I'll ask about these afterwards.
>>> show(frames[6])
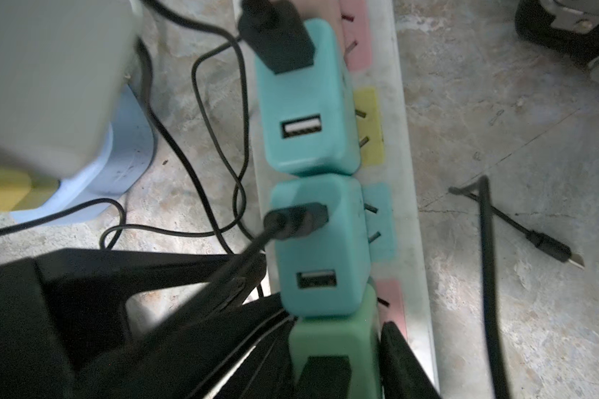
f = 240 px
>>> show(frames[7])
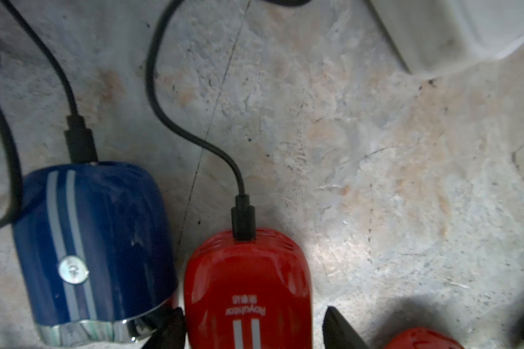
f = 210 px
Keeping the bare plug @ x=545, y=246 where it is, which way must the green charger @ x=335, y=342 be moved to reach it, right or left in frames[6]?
Right
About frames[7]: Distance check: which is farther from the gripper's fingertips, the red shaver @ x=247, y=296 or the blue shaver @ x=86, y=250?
The blue shaver
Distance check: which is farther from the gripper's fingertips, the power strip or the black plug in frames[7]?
The power strip
